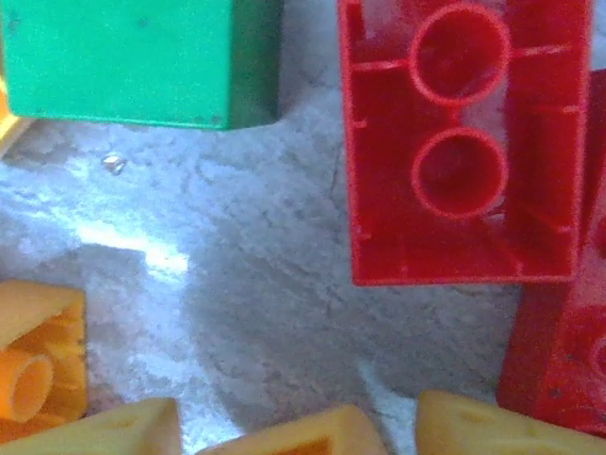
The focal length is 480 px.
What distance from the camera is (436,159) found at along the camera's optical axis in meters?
0.083

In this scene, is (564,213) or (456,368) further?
(456,368)

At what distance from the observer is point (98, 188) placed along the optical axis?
0.327ft

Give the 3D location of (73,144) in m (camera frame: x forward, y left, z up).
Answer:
(0.098, 0.048, 0.017)

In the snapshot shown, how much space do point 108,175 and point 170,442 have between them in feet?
0.177

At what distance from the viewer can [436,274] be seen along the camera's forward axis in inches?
2.77

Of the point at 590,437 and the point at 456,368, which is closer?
the point at 590,437

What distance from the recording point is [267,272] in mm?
99

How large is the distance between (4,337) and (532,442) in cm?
8.9

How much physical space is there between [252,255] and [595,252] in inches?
2.37

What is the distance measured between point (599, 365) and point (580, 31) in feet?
0.161

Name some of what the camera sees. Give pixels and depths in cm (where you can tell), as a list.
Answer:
- upturned red brick (459,113)
- green brick (121,27): 5.9 cm
- marbled desk (243,285): 10.0 cm

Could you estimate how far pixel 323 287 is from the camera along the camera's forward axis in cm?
9.8

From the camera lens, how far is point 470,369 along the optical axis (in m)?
0.097

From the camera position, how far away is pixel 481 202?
69 millimetres

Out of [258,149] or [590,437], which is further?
[258,149]

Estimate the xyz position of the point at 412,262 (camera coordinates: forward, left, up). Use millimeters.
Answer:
(75, -17, -5)

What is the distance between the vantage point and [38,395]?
0.324ft
